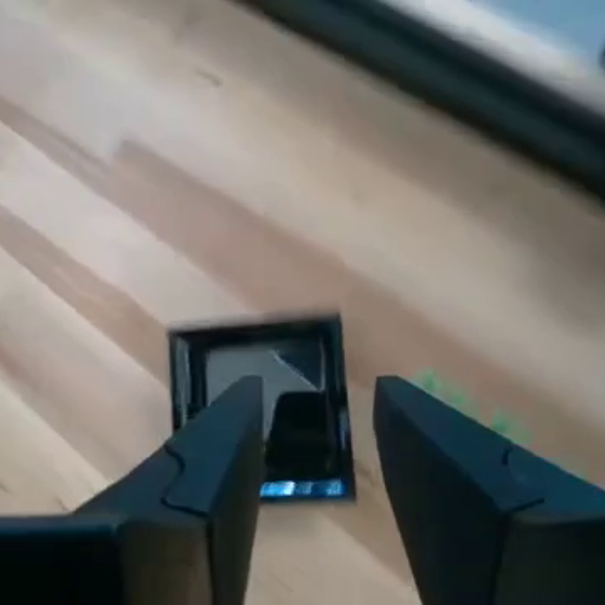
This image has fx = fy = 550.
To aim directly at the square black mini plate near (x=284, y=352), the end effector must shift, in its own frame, down.
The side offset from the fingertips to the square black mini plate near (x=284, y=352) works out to 0.7 cm left.
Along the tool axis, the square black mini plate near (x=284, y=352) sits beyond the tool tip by 7.7 cm.
